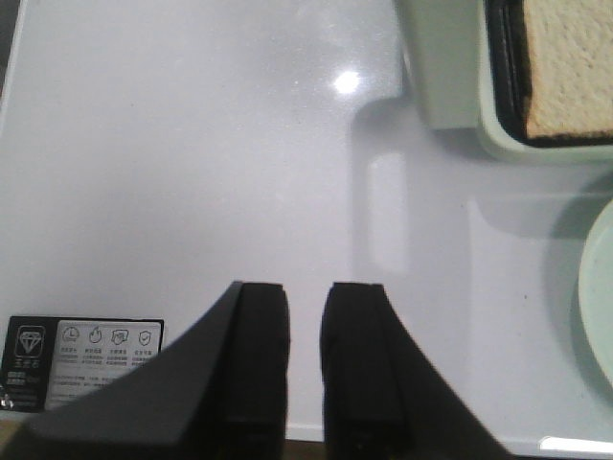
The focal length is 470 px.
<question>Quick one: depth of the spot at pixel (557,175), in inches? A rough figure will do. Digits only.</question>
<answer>14</answer>
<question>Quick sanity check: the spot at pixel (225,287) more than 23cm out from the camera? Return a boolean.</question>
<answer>True</answer>
